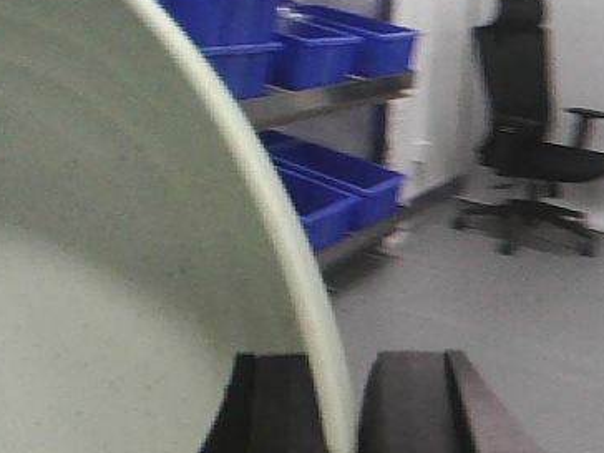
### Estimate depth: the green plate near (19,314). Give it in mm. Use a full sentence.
The green plate near (19,314) has a depth from the camera of 172 mm.

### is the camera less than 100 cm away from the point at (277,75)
no

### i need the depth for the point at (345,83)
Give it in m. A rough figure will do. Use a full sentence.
The distance from the camera to the point at (345,83) is 2.72 m.

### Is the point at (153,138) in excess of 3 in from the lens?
yes

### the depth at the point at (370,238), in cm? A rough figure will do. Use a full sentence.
The distance between the lens and the point at (370,238) is 302 cm.

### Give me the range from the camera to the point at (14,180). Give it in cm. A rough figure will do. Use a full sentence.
Seen from the camera, the point at (14,180) lies at a depth of 17 cm.

